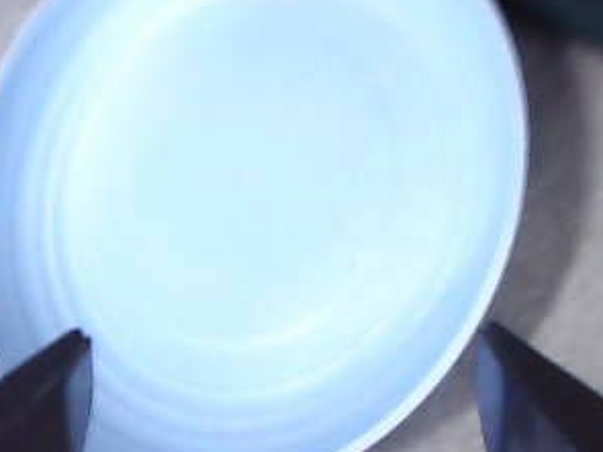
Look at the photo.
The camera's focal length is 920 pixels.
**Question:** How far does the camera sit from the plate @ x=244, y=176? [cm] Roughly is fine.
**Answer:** 31 cm

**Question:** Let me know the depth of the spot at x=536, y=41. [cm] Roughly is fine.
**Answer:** 28 cm

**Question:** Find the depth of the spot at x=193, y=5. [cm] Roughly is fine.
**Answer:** 34 cm

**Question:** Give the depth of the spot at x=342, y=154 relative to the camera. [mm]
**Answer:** 298 mm

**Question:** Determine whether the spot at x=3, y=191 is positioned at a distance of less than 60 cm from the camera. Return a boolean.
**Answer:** true

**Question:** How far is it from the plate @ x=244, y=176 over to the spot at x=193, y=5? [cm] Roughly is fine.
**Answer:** 7 cm

